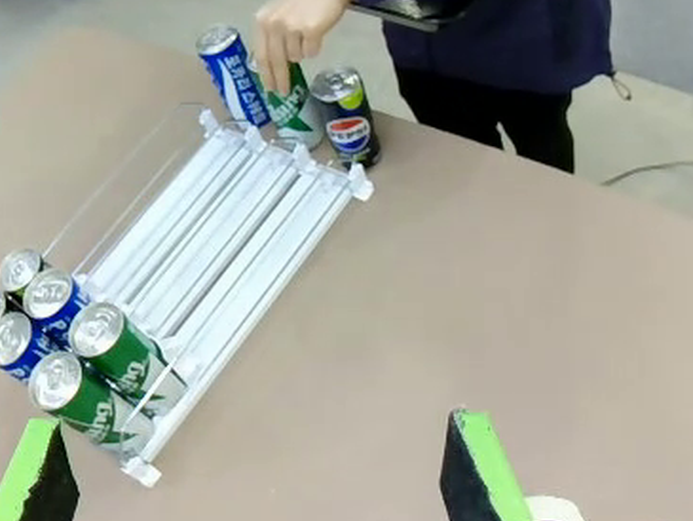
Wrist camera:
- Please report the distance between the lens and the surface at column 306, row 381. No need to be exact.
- 63 centimetres.
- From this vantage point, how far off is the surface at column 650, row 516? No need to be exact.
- Roughly 50 centimetres.
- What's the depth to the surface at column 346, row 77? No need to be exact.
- I'd say 67 centimetres.
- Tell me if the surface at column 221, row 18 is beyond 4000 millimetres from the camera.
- no
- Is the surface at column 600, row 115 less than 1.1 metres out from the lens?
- no
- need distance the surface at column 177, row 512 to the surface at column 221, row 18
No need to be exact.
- I'd say 222 centimetres.
